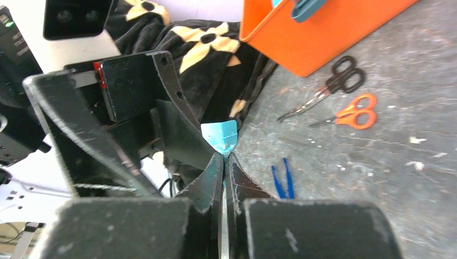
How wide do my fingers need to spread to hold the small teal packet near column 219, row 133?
18 millimetres

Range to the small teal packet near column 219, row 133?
133 millimetres

